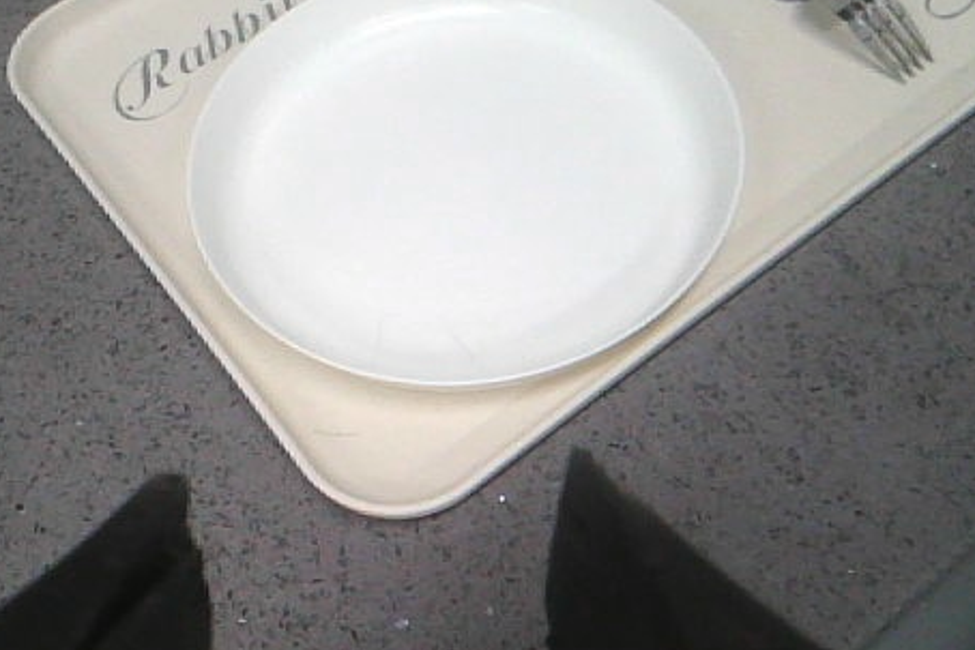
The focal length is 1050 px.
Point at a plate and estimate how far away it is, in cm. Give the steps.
Pixel: (467, 164)
Edge pixels: (190, 170), (741, 170)
Size in the image = 741 - 190 = 551 px
True size: about 18.1 cm
Depth = focal length * true size / size in the image = 1050 * 18.1 / 551 = 34.5 cm
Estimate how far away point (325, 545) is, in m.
0.302
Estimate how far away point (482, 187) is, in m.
0.358
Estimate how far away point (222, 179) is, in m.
0.364
